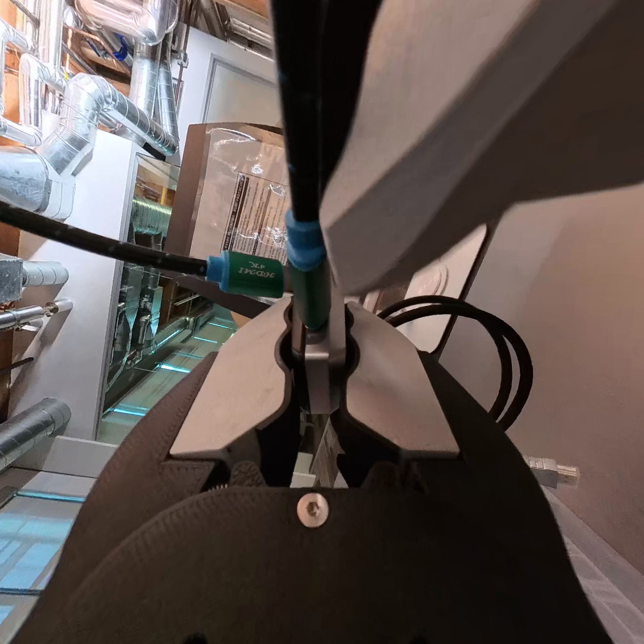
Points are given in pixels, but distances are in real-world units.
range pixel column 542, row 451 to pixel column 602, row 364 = 3.7 inches
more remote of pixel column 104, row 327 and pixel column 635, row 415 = pixel column 104, row 327
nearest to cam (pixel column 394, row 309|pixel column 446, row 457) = pixel column 446, row 457
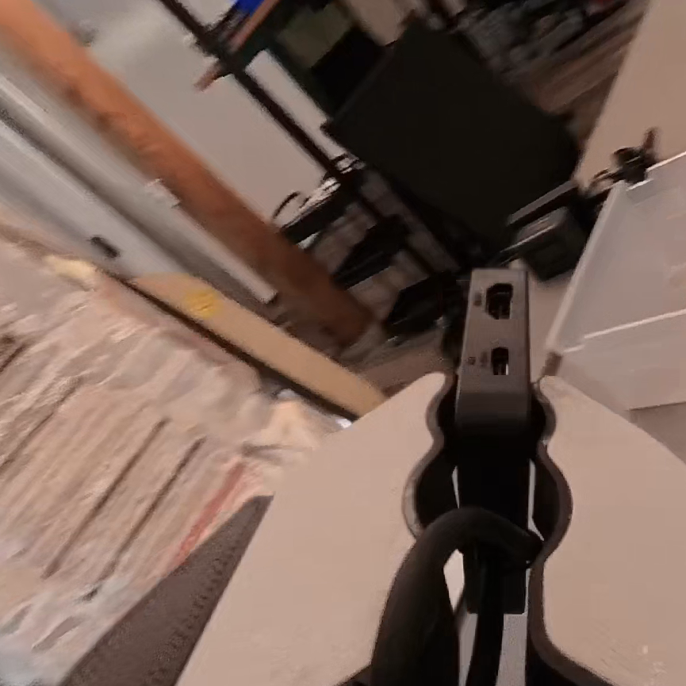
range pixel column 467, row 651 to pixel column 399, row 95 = 38.9 inches
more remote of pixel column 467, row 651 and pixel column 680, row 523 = pixel column 467, row 651
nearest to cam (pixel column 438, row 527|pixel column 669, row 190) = pixel column 438, row 527
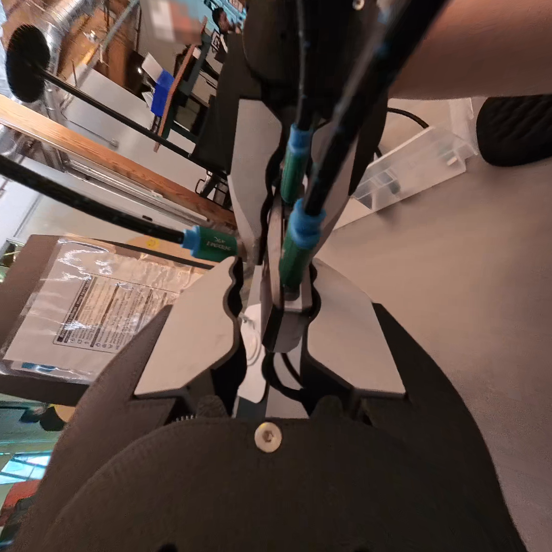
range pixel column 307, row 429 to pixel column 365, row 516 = 0.6 inches
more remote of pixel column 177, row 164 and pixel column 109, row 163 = pixel column 177, row 164
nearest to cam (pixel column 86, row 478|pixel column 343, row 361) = pixel column 86, row 478
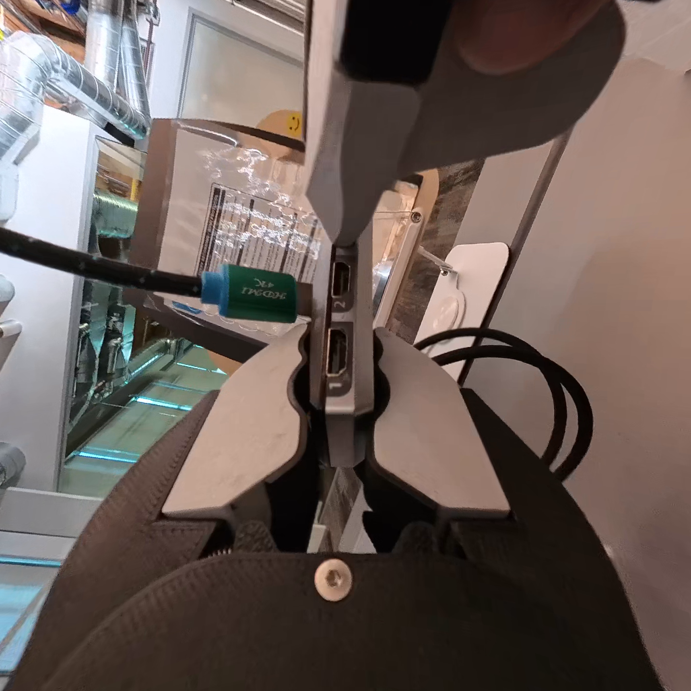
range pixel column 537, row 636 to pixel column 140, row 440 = 206.9 inches
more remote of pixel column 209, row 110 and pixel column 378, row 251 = pixel column 209, row 110
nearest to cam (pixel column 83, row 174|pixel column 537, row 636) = pixel column 537, row 636
